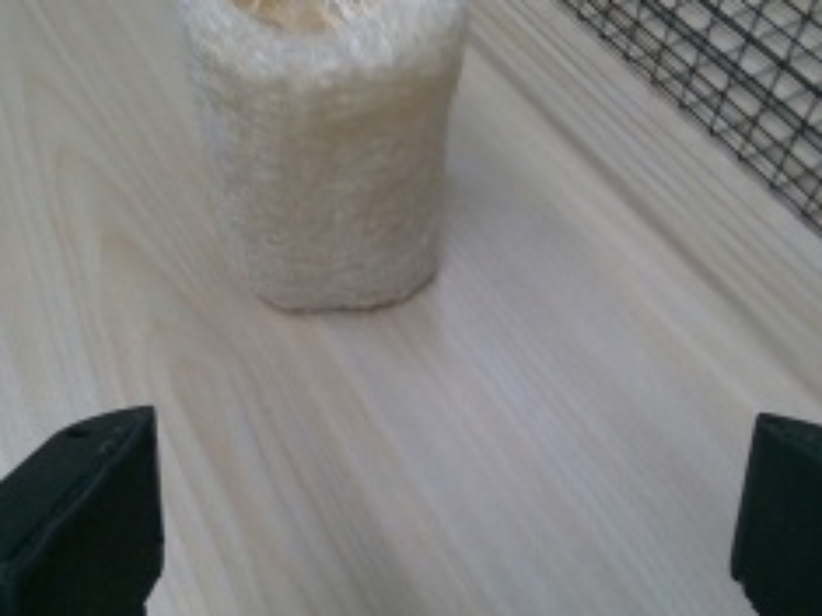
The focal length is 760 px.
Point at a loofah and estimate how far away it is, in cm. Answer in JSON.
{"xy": [327, 50], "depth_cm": 14.4}
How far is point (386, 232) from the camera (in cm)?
18.4
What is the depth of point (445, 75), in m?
0.157
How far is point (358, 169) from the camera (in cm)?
16.4
